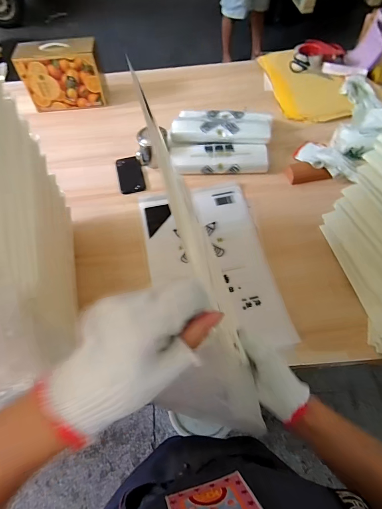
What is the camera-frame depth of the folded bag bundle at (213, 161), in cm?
91.7
